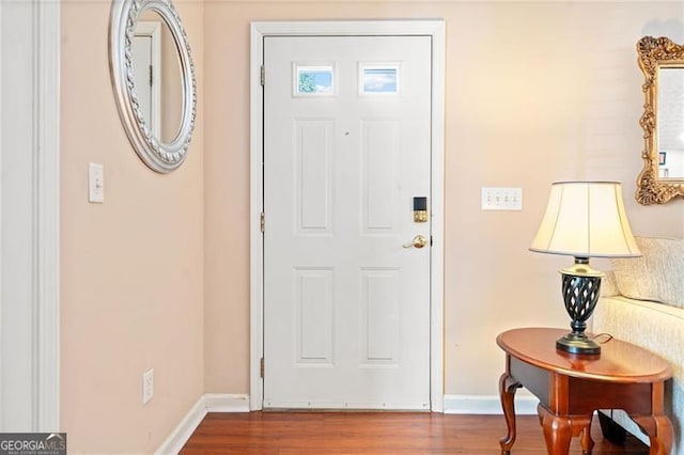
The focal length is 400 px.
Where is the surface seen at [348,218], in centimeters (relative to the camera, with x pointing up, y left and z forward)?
(5, -4, 215)

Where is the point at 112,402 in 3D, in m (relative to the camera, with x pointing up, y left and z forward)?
(-0.58, 0.76, 1.35)

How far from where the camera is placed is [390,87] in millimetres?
2137

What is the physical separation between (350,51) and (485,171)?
956mm

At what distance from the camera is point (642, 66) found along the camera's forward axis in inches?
81.8

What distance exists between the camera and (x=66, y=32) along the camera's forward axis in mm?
1120

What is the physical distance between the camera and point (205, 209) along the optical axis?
85.7 inches

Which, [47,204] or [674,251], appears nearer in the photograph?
[47,204]

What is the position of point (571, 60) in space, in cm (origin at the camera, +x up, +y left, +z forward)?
(88, -120, 212)

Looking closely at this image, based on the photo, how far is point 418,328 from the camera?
215cm

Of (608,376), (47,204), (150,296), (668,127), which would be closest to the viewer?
(47,204)

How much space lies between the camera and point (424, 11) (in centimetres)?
212

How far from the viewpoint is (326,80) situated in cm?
214

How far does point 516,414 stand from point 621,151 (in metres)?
1.49

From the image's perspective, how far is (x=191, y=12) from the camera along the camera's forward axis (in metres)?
2.01

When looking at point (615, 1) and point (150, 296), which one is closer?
point (150, 296)

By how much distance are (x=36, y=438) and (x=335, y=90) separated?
1.84m

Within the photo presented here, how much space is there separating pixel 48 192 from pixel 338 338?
1502 millimetres

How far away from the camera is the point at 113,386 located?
4.43 feet

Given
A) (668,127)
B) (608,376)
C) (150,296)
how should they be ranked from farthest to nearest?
(668,127) → (150,296) → (608,376)

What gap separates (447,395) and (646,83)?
1924 mm

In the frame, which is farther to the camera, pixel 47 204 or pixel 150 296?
pixel 150 296

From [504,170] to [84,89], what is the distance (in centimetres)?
188
